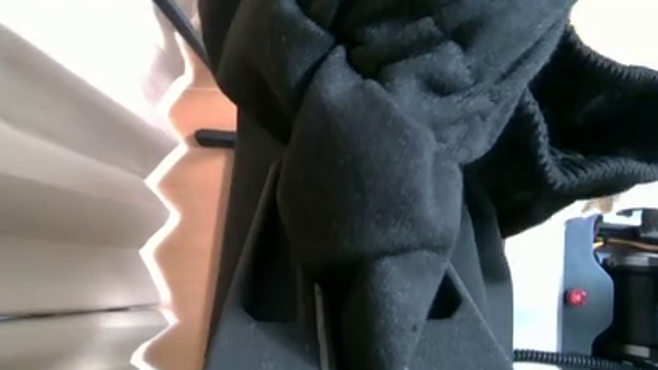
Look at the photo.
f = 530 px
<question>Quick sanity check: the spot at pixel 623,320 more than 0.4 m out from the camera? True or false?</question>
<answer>true</answer>
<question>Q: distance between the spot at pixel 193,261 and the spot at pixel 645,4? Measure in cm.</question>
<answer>about 123.9 cm</answer>
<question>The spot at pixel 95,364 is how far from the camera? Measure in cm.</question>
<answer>about 99.4 cm</answer>
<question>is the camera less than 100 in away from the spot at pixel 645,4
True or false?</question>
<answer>true</answer>
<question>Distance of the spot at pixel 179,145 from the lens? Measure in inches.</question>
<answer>about 52.4 in</answer>
